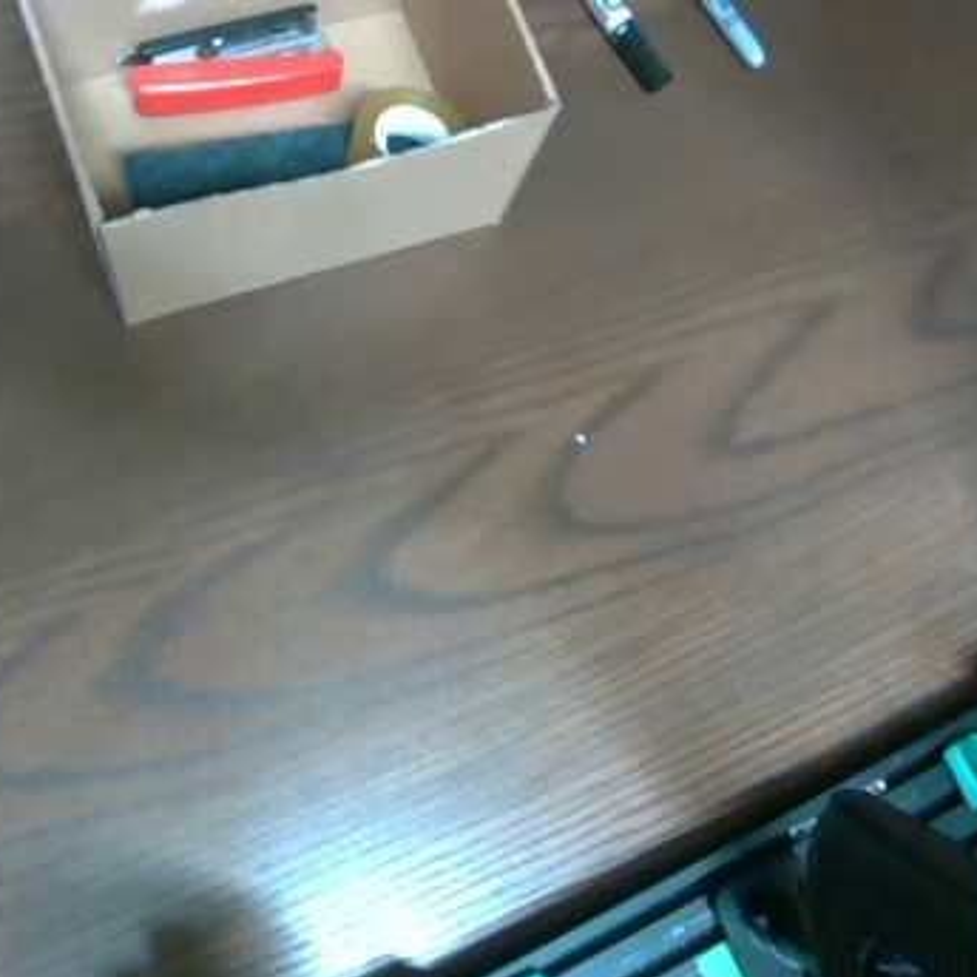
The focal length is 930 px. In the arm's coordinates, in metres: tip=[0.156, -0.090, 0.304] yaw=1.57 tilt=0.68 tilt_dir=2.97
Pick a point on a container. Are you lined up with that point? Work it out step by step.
Container: pixel (339, 231)
Where the gripper would land if lowered vertically: (268, 743)
Error right in the image: about 0.022 m
Error up in the image: about 0.221 m
Image right, in the arm's axes = (cos(yaw), sin(yaw)) = (cos(1.57), sin(1.57)) = (0.001, 1.000)
Image up, in the arm's axes = (-sin(yaw), cos(yaw)) = (-1.000, 0.001)
Move = error right * image right + error up * image up = 0.022 * (0.001, 1.000) + 0.221 * (-1.000, 0.001) = (-0.221, 0.022) m
Target = tip + move = (0.156, -0.090) + (-0.221, 0.022) = (-0.065, -0.068) m
Length of the move = sqrt((-0.221)^2 + 0.022^2) = 0.222 m
Lined up (within 0.02 m)? 0.222 >= 0.02, so no
